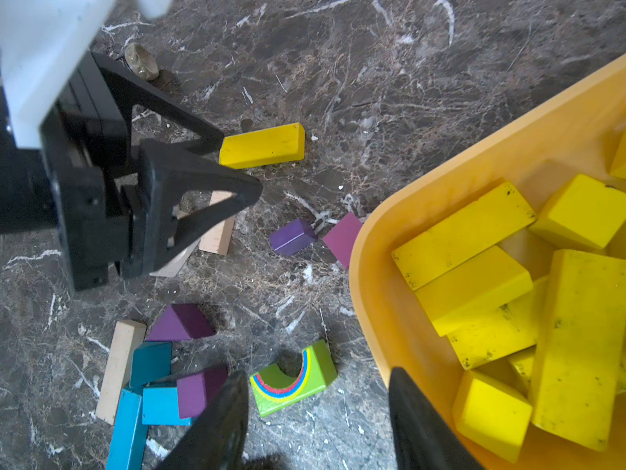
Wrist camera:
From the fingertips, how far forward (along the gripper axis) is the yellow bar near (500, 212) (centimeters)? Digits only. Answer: 10.0
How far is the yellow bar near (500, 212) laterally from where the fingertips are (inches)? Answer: 4.7 to the right
